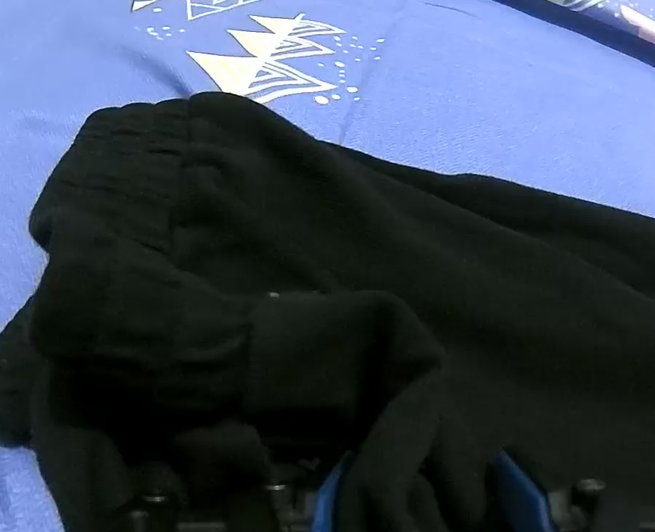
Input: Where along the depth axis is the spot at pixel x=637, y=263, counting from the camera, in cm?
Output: around 19.3 cm
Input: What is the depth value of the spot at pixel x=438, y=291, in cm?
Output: around 17.6 cm
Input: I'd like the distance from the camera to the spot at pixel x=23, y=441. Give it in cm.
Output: around 14.2 cm
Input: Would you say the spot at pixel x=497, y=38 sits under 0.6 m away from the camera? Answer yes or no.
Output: yes
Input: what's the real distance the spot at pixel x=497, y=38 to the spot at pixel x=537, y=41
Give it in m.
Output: around 0.041 m
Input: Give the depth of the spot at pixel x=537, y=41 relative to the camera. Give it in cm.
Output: around 40.0 cm
